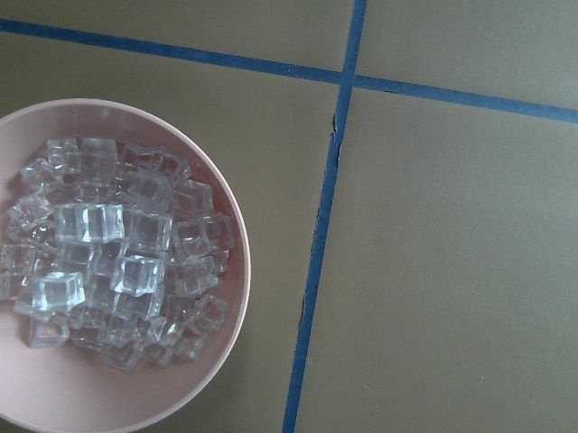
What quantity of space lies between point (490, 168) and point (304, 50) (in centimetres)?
17.9

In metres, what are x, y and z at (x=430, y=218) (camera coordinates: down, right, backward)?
(0.003, 0.114, -0.339)

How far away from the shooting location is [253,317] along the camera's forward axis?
34.2 centimetres

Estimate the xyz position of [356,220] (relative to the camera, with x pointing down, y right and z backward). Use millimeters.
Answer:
(4, 54, -340)

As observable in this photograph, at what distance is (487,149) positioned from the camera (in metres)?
0.338

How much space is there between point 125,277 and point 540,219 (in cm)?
32.0

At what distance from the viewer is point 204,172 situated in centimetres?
28.0

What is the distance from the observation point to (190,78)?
0.342 m

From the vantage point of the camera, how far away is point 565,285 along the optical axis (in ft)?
1.108

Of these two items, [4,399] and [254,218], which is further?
[254,218]

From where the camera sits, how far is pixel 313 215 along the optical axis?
34.1 centimetres

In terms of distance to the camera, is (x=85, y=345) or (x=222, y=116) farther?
(x=222, y=116)

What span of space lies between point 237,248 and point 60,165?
0.135 meters

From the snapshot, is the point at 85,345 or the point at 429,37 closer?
the point at 85,345

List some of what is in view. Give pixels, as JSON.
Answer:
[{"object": "pink bowl", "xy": [232, 225]}]

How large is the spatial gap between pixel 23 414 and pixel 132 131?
0.635ft

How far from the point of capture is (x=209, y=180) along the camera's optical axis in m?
0.282

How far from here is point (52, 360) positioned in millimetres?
299
